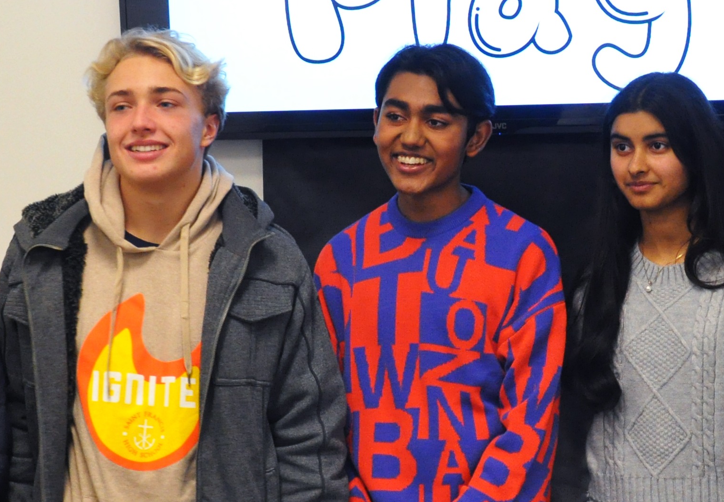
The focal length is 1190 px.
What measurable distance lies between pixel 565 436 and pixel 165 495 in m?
0.65

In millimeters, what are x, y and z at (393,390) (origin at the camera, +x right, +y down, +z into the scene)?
(51, 216, 1850)

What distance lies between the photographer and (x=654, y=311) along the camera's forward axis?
184 cm

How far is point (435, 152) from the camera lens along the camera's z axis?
1.90m

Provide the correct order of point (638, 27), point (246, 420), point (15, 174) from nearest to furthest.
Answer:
point (246, 420) → point (638, 27) → point (15, 174)

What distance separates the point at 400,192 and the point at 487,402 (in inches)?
14.9

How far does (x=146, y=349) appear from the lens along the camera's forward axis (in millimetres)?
1758

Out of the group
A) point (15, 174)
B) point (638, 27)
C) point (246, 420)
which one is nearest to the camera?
point (246, 420)

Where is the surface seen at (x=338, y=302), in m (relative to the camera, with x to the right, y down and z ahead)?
(-0.04, 0.08, 1.94)

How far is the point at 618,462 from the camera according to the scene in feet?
5.99

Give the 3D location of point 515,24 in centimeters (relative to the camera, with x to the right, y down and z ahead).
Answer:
(30, -44, 230)

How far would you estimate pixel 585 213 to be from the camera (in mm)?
2287

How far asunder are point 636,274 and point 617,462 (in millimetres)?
302

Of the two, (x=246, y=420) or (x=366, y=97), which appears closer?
(x=246, y=420)

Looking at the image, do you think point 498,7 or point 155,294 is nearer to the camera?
point 155,294

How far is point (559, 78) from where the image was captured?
2282 millimetres

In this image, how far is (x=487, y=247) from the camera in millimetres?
1877

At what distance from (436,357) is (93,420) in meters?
0.52

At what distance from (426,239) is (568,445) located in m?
0.41

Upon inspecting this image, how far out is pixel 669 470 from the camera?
1780mm

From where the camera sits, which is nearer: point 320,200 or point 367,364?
point 367,364

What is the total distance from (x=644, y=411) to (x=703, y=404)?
9cm

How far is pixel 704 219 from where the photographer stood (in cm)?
186
